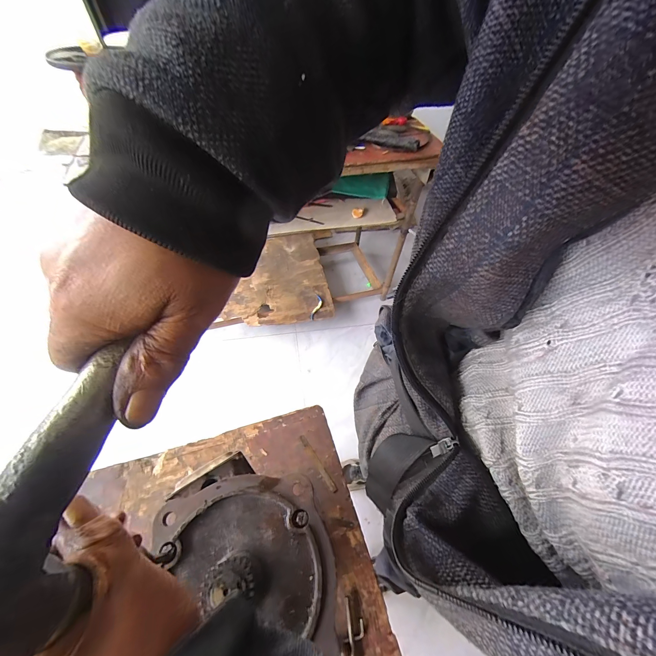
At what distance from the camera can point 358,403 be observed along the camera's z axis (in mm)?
376

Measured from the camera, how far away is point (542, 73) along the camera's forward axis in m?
0.102

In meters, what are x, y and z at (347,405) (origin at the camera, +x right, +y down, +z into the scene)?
(0.096, 0.379, 1.442)

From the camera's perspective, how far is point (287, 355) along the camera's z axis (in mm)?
1572

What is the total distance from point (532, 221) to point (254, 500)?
1.309 ft

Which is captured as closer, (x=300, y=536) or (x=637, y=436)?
(x=637, y=436)

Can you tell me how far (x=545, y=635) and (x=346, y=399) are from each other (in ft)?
4.632

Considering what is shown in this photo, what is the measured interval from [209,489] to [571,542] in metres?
0.357

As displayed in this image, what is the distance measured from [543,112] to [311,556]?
42.3 cm

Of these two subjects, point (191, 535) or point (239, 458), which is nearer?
point (191, 535)

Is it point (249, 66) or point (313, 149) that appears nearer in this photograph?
point (249, 66)

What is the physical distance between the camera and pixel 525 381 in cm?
16.7

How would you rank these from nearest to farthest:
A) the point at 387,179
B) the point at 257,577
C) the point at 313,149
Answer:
the point at 313,149 → the point at 257,577 → the point at 387,179

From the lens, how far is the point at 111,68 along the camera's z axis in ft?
0.354

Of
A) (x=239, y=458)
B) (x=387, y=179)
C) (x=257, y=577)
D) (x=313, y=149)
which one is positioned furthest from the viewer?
(x=387, y=179)

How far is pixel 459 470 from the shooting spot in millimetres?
199

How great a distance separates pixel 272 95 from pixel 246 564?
1.218ft

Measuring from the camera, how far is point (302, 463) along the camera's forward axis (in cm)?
67.8

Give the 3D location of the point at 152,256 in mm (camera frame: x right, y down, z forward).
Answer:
(-70, -28, 117)

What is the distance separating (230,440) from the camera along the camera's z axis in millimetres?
702

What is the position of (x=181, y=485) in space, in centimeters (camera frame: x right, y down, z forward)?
(-20.7, 22.2, 41.7)

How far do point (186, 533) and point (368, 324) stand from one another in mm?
1441

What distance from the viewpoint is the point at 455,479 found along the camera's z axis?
0.644 feet
